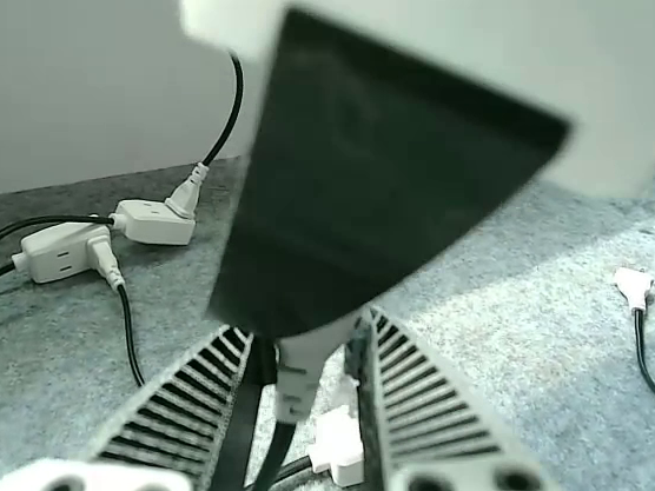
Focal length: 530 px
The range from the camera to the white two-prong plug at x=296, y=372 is 4.6 inches.
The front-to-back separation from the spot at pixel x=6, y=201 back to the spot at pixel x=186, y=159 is 3.4 inches.
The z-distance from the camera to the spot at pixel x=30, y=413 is 9.9 inches.
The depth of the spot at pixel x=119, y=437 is 3.3 inches.
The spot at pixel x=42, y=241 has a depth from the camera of 12.8 inches.
